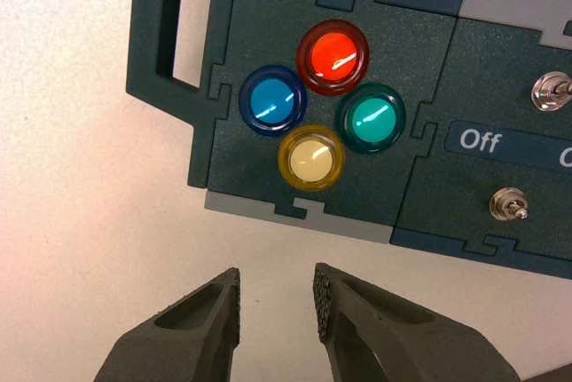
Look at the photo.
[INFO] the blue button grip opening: 0.031 m
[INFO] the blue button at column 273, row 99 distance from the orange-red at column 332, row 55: 0.031 m
